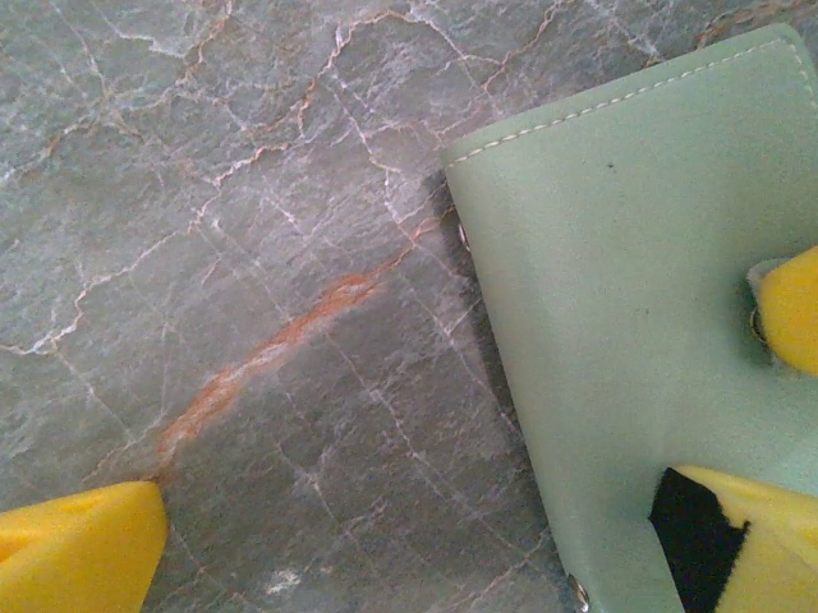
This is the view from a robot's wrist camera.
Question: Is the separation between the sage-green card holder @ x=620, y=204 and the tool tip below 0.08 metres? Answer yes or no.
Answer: yes

